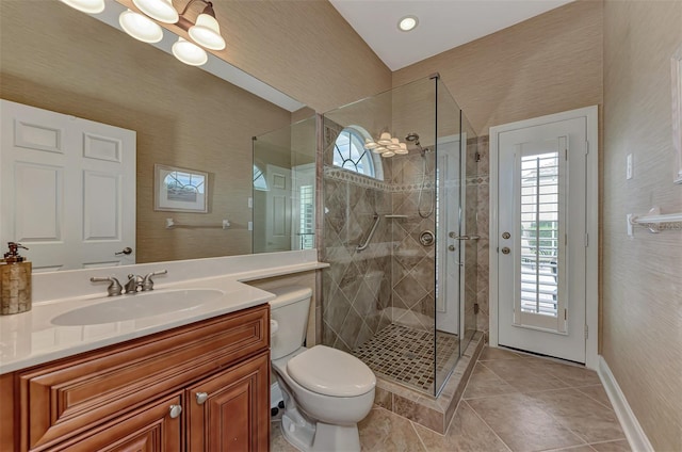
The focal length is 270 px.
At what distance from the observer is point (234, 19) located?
1.47 m

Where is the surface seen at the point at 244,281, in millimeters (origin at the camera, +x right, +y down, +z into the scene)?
(-518, 301, 1433)

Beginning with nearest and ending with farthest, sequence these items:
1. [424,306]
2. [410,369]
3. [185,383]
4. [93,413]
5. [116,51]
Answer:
[93,413] → [185,383] → [116,51] → [410,369] → [424,306]

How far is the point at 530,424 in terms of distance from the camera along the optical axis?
1493mm

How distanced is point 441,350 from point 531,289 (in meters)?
1.02

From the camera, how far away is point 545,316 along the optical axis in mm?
2193

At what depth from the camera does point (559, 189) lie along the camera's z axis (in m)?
2.12

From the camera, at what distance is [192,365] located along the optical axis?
0.85m

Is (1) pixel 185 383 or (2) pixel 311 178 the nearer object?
(1) pixel 185 383

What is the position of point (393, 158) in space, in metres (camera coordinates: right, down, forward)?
(0.50, -0.65, 2.55)

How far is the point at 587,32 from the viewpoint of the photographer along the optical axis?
2.05 metres

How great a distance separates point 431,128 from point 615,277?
1.56m

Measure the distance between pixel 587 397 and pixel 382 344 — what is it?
53.5 inches

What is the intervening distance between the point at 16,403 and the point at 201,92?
134 centimetres

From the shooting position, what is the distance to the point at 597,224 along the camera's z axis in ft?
6.59

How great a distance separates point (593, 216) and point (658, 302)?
1.14m

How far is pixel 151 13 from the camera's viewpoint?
1101 mm

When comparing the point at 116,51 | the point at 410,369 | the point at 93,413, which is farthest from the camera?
the point at 410,369

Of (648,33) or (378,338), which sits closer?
(648,33)

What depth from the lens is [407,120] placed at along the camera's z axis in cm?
234

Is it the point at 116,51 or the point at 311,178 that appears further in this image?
the point at 311,178

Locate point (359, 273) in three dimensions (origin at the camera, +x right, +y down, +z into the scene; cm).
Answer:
(16, 41, 232)

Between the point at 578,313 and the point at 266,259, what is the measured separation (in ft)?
7.87
